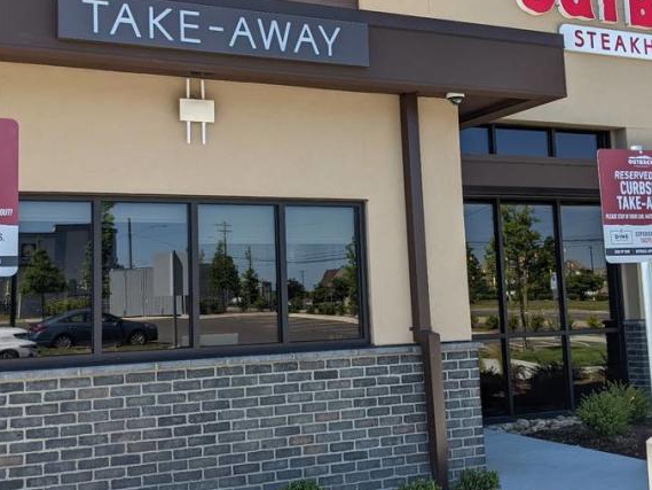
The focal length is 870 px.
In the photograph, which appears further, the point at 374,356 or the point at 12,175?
the point at 374,356

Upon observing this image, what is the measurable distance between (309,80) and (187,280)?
7.10 ft

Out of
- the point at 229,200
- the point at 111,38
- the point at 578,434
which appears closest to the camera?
the point at 111,38

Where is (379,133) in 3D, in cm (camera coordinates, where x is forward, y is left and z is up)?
(885, -55, 114)

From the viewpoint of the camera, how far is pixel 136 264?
25.3 ft

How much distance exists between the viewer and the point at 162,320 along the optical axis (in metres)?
7.78

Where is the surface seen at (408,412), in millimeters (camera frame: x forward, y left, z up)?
(8675, -805, -1630)

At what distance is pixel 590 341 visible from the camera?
13.3m

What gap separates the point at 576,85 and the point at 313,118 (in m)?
5.65

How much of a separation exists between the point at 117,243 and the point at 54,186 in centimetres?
75

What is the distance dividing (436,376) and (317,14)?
3662 millimetres

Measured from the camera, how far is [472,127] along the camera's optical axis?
40.0ft

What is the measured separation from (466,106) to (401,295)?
228cm

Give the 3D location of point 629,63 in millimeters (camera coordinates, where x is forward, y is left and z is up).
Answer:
(13055, -4569, 2727)

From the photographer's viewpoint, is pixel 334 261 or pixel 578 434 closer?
pixel 334 261

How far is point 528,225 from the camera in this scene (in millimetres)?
12887

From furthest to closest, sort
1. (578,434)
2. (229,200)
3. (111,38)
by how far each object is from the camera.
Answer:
(578,434) → (229,200) → (111,38)

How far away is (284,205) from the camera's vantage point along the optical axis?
846 centimetres

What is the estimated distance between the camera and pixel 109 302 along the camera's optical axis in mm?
7572

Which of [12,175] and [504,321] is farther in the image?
[504,321]

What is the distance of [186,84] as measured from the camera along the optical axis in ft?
26.1

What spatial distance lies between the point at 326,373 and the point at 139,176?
2535 millimetres

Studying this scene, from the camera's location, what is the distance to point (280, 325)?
27.4 feet
